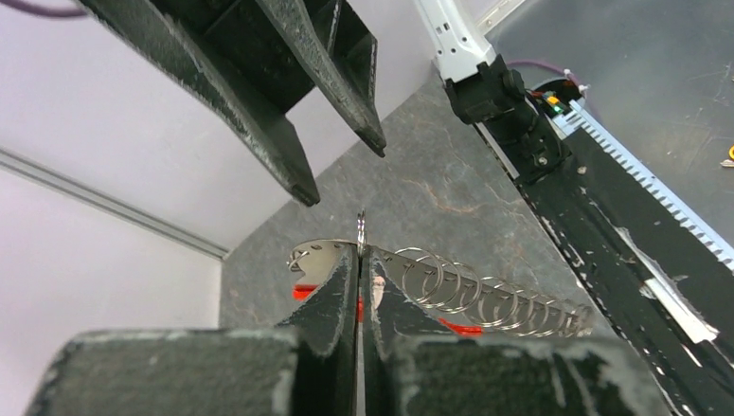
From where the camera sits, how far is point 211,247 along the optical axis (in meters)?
1.07

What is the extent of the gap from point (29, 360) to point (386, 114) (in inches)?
30.61

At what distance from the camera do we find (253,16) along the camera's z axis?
0.547ft

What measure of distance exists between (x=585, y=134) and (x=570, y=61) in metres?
0.14

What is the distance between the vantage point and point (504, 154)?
60.8cm

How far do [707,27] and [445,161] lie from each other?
14.77 inches

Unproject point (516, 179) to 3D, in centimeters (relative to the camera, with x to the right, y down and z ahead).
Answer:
(21.3, -4.0, 58.1)

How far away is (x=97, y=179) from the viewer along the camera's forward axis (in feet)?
2.90

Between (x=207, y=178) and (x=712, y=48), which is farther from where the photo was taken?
(x=207, y=178)

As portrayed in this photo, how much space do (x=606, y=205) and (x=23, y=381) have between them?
0.88 meters

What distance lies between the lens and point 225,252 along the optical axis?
1.09m

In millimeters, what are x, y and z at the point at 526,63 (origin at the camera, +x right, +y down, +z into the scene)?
(261, -238, 667)

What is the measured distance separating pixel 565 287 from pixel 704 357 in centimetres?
13.6

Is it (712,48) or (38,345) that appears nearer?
(712,48)

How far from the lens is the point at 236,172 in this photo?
93.9 cm

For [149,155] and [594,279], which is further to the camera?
[149,155]

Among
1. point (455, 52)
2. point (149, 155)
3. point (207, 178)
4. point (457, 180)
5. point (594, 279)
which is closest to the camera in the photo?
point (594, 279)

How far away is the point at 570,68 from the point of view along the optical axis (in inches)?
23.80

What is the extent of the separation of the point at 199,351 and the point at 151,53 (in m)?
0.14

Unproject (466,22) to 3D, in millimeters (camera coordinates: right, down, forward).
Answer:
(120, -224, 490)

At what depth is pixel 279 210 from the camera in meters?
0.98

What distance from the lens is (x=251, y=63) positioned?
0.18 metres

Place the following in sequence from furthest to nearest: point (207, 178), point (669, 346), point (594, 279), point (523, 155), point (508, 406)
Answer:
point (207, 178)
point (523, 155)
point (594, 279)
point (669, 346)
point (508, 406)
